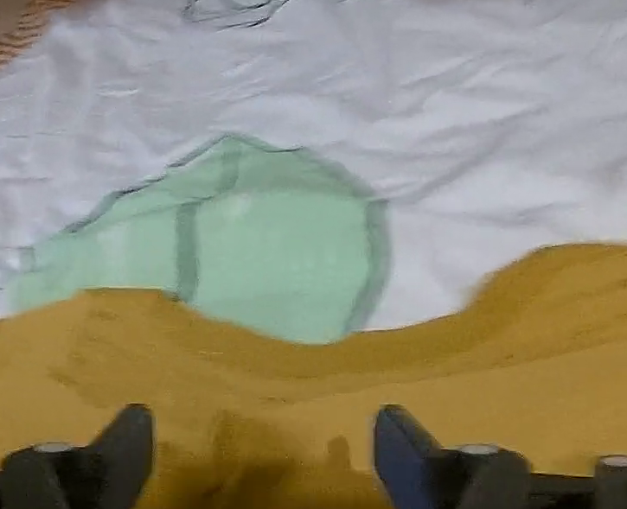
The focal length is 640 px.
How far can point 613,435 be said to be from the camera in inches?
7.12

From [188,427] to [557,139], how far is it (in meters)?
0.22

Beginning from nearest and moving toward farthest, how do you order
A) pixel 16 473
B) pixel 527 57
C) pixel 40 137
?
1. pixel 16 473
2. pixel 527 57
3. pixel 40 137

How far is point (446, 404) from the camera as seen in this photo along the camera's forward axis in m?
0.21

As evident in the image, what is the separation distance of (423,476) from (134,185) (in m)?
0.33

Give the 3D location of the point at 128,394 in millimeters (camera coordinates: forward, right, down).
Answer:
(257, -77, 58)

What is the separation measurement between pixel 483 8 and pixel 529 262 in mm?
272

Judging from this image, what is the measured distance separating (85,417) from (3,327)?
0.10 metres

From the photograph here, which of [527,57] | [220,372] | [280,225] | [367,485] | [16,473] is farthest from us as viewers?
[527,57]

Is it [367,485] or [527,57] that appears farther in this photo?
[527,57]

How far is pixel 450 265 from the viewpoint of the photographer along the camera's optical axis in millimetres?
257

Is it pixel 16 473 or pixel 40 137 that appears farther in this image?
pixel 40 137

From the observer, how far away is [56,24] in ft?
2.27

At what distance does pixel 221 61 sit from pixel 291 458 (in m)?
0.37

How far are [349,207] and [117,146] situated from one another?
8.68 inches

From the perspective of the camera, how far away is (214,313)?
0.29 meters

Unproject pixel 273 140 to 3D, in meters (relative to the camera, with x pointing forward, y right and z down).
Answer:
(0.383, -0.023, -0.069)

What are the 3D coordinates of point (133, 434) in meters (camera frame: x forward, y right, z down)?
(0.113, -0.033, 0.033)

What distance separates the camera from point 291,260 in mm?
286

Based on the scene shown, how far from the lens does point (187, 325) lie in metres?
0.28

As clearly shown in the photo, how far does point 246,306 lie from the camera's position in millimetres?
284

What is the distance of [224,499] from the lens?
20.4 centimetres

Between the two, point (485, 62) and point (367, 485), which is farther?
point (485, 62)
